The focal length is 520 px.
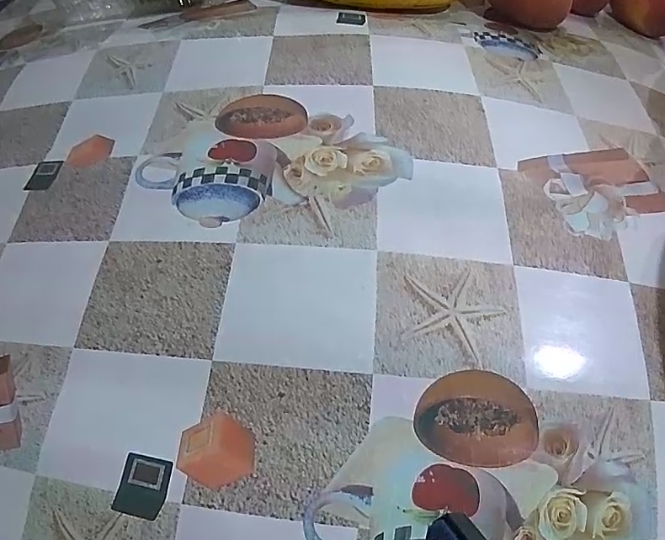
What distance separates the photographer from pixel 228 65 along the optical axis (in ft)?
1.063

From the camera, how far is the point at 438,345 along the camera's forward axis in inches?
8.37

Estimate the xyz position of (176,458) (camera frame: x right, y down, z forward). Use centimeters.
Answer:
(-5.9, 7.2, 18.2)

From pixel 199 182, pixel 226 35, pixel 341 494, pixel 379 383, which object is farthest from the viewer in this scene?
pixel 226 35

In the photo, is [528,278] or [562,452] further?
[528,278]

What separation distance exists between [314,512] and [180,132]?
22.1 cm

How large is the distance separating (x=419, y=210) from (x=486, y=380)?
0.090m

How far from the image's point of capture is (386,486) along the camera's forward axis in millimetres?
179

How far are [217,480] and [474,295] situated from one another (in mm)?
135

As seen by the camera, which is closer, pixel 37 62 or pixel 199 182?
pixel 199 182

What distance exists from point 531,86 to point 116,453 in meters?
0.324

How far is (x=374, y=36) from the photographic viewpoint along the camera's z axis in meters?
0.339

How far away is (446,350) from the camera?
21.1 cm

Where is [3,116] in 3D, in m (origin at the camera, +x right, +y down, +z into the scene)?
(-0.228, -0.124, 0.312)

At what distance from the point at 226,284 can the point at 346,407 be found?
0.078 metres

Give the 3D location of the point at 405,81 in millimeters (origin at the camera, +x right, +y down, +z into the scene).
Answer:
(50, -118, 309)

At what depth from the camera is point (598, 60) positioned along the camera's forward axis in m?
0.345

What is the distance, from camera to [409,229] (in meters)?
0.247

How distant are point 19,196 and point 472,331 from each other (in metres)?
0.258

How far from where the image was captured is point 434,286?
22.9cm

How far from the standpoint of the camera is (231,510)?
0.171 metres

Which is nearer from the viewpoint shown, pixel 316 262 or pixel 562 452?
pixel 562 452

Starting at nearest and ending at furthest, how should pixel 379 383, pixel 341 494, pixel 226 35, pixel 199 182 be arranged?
pixel 341 494, pixel 379 383, pixel 199 182, pixel 226 35
